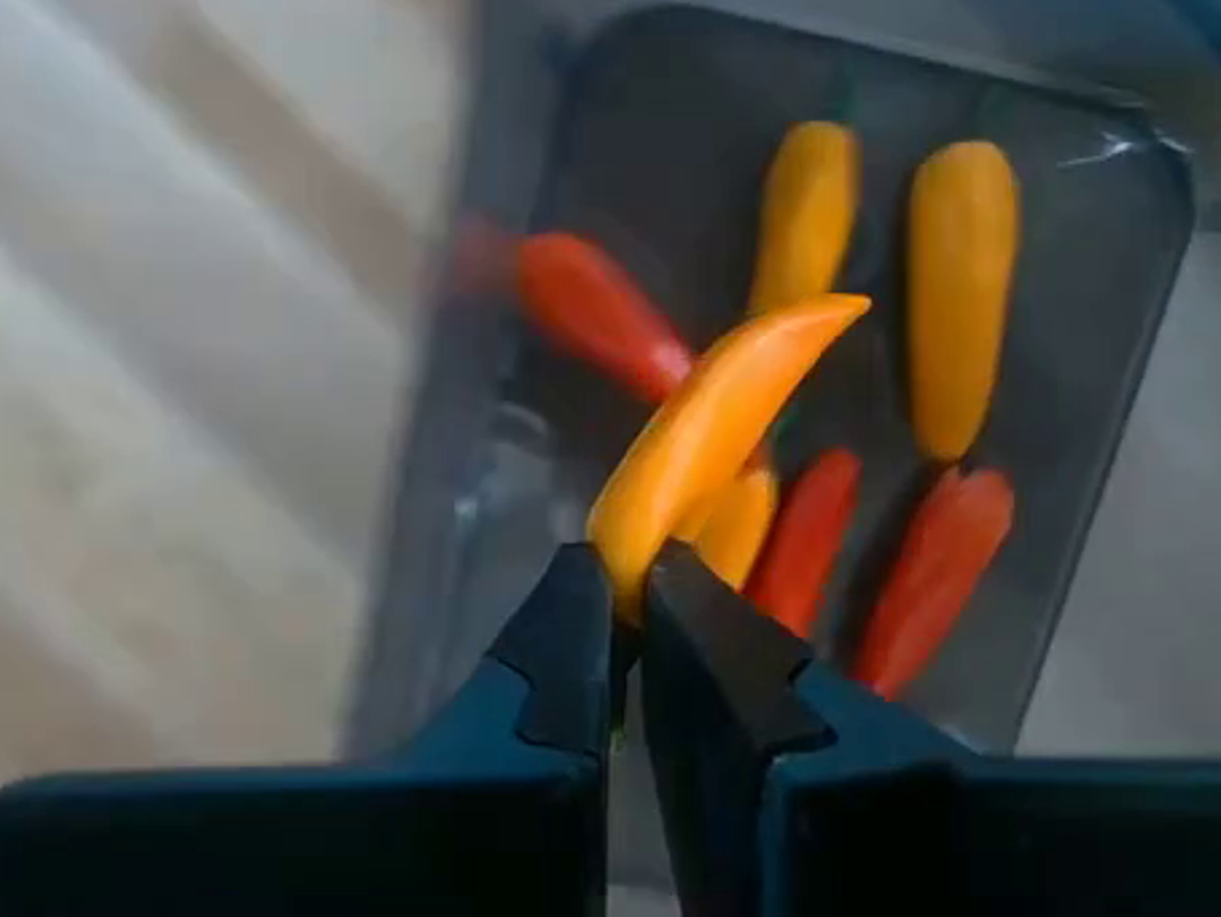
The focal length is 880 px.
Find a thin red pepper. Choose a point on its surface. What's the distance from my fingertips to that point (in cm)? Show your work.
Where the fingertips would meet: at (641, 584), depth ≈ 10.9 cm
Thin red pepper: at (961, 523), depth ≈ 16.2 cm
Forward = object depth − fingertip depth = 16.2 − 10.9 = 5.3 cm
Right of the fingertips ≈ 6.5 cm
Down from the fingertips ≈ -0.2 cm
Straight-line distance = √(forward² + right² + down²) = √(5.3² + 6.5² + (-0.2)²) = 8.4 cm
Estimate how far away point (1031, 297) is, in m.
0.165
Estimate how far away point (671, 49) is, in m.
0.160
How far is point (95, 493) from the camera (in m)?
0.177
